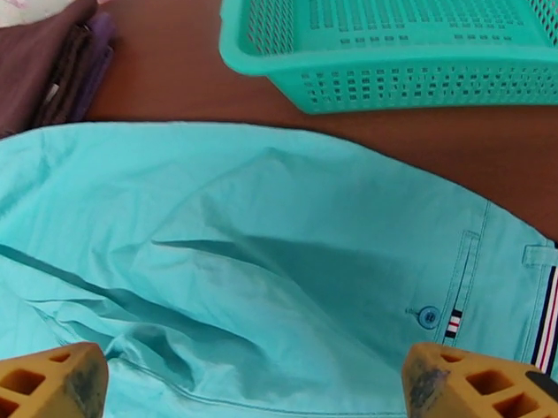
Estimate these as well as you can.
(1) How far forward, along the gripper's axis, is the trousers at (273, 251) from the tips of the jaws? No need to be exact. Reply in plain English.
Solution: Roughly 154 mm ahead of the tips.
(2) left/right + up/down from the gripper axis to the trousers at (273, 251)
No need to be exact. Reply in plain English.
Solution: Shift 4 mm to the right and 87 mm down.
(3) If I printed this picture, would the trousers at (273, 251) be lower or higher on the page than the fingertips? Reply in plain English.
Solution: The trousers at (273, 251) is higher in the picture.
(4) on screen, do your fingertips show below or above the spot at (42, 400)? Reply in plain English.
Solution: The fingertips appear above the spot at (42, 400) in the 2D image.
